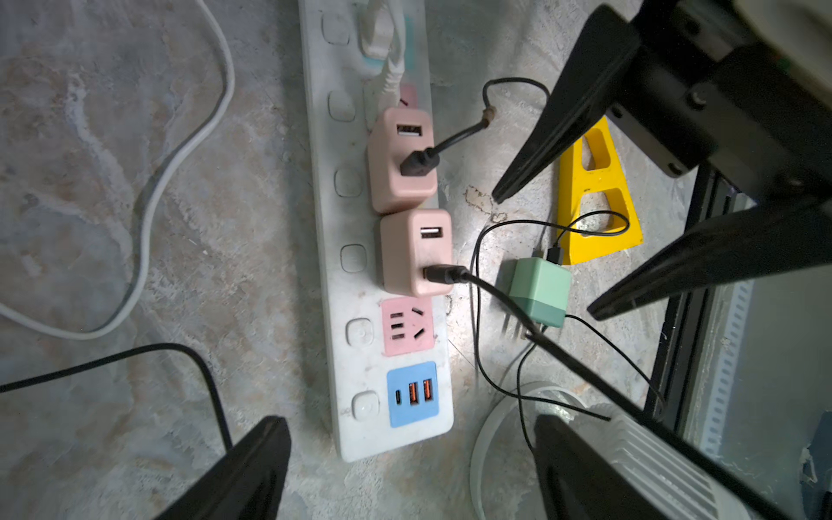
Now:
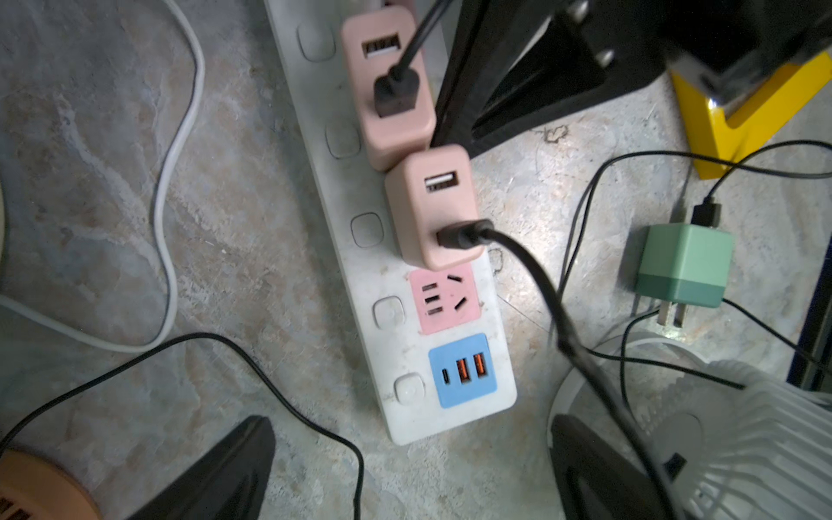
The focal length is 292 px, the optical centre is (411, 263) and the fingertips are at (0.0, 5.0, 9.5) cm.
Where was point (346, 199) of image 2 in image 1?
[342, 230]
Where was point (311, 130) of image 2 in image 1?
[323, 169]
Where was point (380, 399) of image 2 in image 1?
[337, 413]
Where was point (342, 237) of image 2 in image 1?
[332, 259]
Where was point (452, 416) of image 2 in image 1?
[398, 436]
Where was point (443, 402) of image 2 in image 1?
[392, 421]
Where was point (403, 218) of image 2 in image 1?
[394, 253]
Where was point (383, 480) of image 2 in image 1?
[315, 508]
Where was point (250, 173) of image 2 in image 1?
[250, 188]
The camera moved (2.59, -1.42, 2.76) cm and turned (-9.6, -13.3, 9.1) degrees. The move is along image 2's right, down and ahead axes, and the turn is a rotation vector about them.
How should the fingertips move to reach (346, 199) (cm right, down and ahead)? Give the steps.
In image 1: (342, 230)
Lens distortion: small
With the camera's turn undone = (342, 230) rotated by (9.6, 13.3, -9.1) degrees = (402, 187)
Parallax in x = 402 − 346 = 56 px
Pixels from centre = 402 − 411 = -9 px
Depth = (focal length × move right − pixels from centre × move ahead) ÷ parallax = (292 × 2.59 − (-9) × 2.76) ÷ 56 = (756.28 − (-24.84)) ÷ 56 = 781.12 ÷ 56 = 13.9 cm
Right of the camera = (x − centre x) × depth ÷ focal length = (346 − 411) × 13.9 ÷ 292 = -3.1 cm
Down from the camera = (y − centre y) × depth ÷ focal length = (199 − 263) × 13.9 ÷ 292 = -3.0 cm
Offset = (right, down, depth) − fingertips = (-3.1, -3.0, 13.9) − (0.0, 5.0, 9.5) = (-3.1, -8.0, 4.4) cm
Is that point where the fingertips would close? no
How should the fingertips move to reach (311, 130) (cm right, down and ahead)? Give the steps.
In image 1: (323, 169)
Lens distortion: small
With the camera's turn undone = (323, 169) rotated by (9.6, 13.3, -9.1) degrees = (372, 128)
Parallax in x = 372 − 311 = 61 px
Pixels from centre = 372 − 411 = -39 px
Depth = (focal length × move right − pixels from centre × move ahead) ÷ parallax = (292 × 2.59 − (-39) × 2.76) ÷ 61 = (756.28 − (-107.64)) ÷ 61 = 863.92 ÷ 61 = 14.2 cm
Right of the camera ≈ -4.9 cm
Down from the camera ≈ -6.1 cm
Offset = (right, down, depth) − fingertips = (-4.9, -6.1, 14.2) − (0.0, 5.0, 9.5) = (-4.9, -11.1, 4.7) cm
Is that point where the fingertips would close? no
